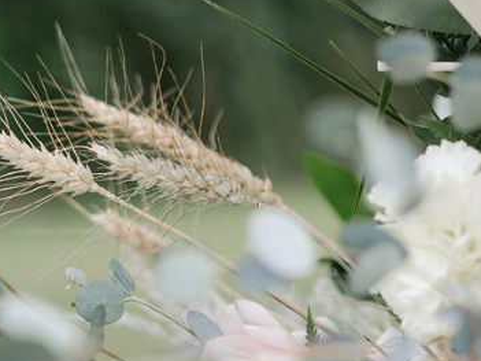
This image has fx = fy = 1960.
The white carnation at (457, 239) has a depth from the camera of twenty-eight inches.
